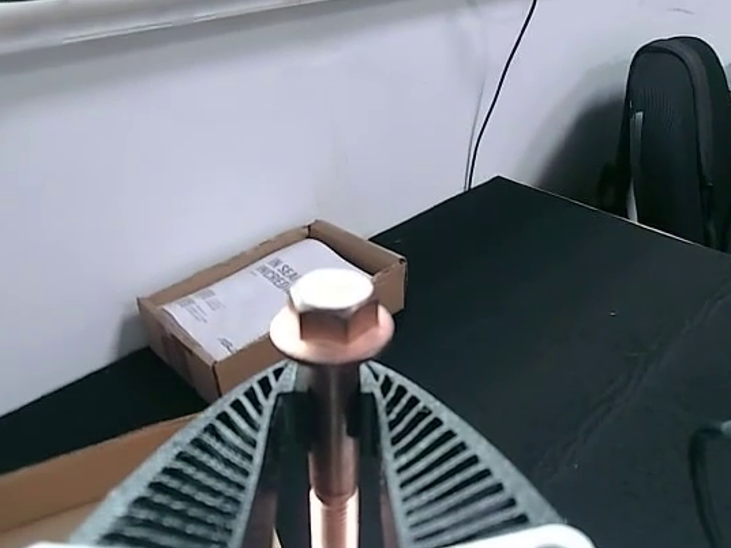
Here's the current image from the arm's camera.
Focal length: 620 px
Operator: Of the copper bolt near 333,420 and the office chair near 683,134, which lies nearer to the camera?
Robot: copper bolt
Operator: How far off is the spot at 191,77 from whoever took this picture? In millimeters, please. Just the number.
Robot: 492
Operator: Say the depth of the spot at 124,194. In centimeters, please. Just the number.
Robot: 49
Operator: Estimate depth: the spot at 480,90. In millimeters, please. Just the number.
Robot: 773
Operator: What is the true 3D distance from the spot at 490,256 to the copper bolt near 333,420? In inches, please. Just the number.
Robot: 22
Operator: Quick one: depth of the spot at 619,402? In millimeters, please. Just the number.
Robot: 475
